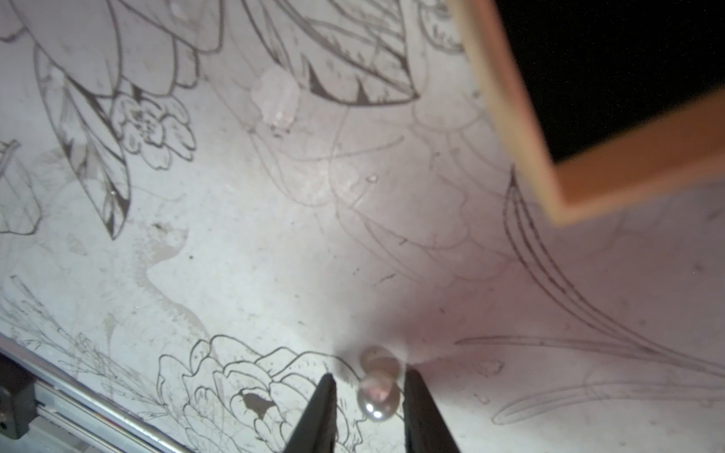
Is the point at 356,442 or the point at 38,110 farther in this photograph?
the point at 356,442

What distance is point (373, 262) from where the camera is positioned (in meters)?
0.079

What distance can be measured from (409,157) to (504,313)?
4.6 centimetres

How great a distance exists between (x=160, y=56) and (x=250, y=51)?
2.3cm

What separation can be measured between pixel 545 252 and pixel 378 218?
4.0cm

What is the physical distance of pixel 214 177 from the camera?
80mm

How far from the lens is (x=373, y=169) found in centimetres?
6.8

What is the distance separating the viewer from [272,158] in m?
0.073

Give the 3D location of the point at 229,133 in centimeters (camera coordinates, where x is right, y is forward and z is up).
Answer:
(-3.3, 7.3, 2.2)

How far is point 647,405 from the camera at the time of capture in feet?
0.255

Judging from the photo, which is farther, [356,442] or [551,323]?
[356,442]

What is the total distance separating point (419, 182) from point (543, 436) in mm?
89

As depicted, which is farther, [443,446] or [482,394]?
[482,394]

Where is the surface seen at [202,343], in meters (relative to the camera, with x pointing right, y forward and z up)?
(-0.062, 0.114, -0.042)

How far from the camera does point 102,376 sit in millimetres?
147

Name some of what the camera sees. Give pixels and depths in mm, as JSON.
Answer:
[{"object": "bench", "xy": [232, 262], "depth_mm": 92}, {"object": "loose earring", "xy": [379, 401], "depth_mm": 94}]

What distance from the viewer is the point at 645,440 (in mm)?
83

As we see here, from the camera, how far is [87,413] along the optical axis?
169 millimetres
